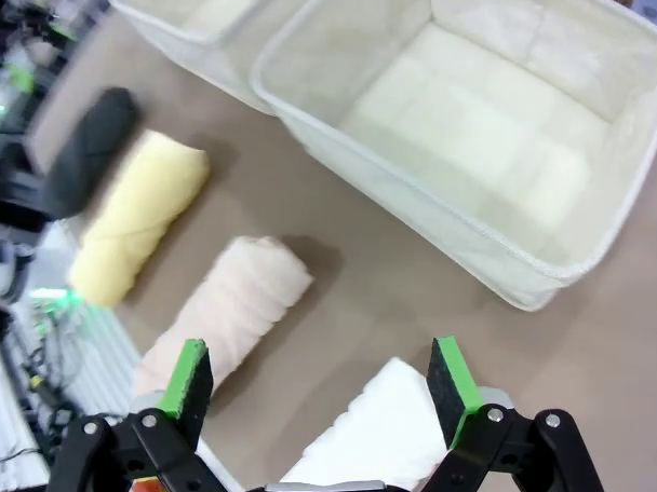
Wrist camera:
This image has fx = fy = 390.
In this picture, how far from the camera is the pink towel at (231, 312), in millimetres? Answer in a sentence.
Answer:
Seen from the camera, the pink towel at (231, 312) lies at a depth of 319 millimetres.
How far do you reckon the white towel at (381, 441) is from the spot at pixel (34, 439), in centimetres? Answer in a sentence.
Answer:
A string stretched from the white towel at (381, 441) to the spot at pixel (34, 439) would measure 92.6 centimetres.
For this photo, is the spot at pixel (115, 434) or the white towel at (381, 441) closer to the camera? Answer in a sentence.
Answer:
Of the spot at pixel (115, 434) and the white towel at (381, 441), the camera is closer to the spot at pixel (115, 434).
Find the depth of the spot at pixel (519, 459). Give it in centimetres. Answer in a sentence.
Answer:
Looking through the camera, the spot at pixel (519, 459) is about 9.1 centimetres away.
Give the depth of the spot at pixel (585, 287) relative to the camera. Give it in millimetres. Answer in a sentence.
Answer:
The spot at pixel (585, 287) has a depth from the camera of 280 millimetres.
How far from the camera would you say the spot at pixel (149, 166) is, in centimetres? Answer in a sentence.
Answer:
The camera sees the spot at pixel (149, 166) at a depth of 38.2 centimetres.
